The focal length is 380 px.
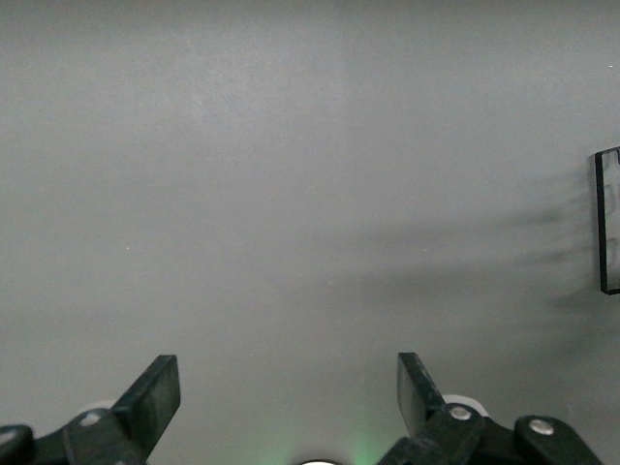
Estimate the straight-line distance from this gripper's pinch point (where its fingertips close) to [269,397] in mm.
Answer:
538

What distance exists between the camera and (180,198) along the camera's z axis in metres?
0.57

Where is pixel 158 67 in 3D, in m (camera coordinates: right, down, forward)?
(-0.218, -0.239, 0.526)

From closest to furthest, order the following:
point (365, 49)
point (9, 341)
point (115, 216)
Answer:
point (365, 49), point (115, 216), point (9, 341)

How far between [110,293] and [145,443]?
1.843 ft

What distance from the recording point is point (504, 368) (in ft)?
2.07

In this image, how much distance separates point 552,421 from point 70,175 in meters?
0.65

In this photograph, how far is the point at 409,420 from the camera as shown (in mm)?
130

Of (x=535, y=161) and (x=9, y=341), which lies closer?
(x=535, y=161)

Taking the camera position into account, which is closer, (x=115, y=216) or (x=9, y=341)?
(x=115, y=216)

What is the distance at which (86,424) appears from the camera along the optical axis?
0.10 metres

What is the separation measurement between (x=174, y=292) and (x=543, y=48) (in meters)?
0.65

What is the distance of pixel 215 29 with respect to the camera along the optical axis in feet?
1.69

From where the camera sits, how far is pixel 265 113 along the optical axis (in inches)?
21.24

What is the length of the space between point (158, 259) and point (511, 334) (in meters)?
0.59

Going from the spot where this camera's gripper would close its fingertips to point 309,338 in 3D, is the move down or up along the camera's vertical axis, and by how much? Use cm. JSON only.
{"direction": "down", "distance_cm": 10.7}

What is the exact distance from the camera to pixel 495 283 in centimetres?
59.6

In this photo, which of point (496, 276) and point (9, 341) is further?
point (9, 341)

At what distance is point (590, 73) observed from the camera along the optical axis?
521mm

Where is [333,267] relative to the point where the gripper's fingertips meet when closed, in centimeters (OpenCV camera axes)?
(4.3, -1.3, 42.9)

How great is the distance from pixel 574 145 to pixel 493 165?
120 millimetres

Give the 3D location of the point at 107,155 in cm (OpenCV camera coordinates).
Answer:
(-30.8, -12.1, 55.7)

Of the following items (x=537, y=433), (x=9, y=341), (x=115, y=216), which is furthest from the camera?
(x=9, y=341)

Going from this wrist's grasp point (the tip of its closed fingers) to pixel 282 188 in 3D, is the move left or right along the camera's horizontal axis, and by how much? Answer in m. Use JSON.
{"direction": "left", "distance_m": 0.036}

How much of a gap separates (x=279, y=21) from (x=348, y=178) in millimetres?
235

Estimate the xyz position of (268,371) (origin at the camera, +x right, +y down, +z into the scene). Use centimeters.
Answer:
(-7.5, 23.0, 64.0)

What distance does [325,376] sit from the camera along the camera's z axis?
64.0 centimetres
